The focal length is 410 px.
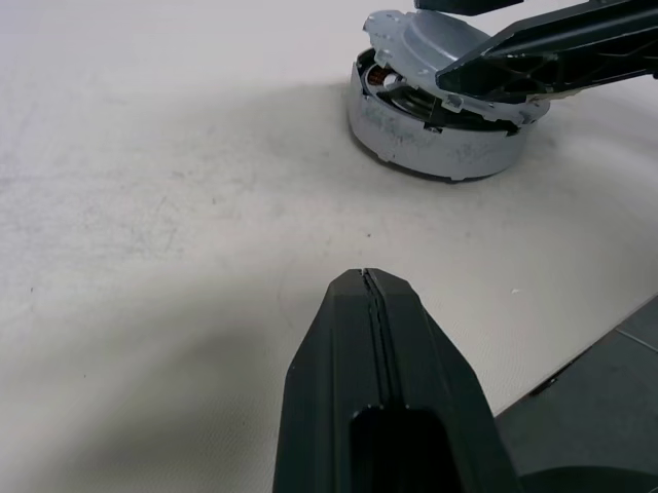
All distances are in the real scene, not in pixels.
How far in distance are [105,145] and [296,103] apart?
0.100 metres

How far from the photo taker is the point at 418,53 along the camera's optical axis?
175mm

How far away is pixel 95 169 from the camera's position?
0.172 metres

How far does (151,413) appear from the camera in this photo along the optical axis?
0.359 feet

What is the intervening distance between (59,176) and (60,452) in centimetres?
11.4

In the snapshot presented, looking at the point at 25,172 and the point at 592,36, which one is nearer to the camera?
the point at 592,36

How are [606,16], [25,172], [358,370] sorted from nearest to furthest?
[358,370] → [606,16] → [25,172]

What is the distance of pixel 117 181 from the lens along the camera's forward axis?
169mm

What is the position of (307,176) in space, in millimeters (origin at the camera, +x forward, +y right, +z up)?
(186, -9, 33)

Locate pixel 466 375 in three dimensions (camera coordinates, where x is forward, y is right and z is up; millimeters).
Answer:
(64, 22, -20)

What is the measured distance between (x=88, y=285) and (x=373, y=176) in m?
0.126

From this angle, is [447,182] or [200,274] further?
[447,182]

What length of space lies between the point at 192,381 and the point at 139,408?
0.015m

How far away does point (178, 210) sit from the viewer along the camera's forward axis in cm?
16.2

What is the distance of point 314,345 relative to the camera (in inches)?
2.78

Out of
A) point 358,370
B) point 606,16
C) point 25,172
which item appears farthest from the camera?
point 25,172

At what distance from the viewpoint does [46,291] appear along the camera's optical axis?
13.1cm

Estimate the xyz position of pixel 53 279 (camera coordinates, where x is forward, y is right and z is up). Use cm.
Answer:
(13.4, -9.1, -1.1)

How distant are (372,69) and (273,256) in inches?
4.31

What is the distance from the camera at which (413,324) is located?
0.226 ft

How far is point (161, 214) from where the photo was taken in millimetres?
160

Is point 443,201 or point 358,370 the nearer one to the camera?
point 358,370

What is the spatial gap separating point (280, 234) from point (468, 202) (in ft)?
0.297
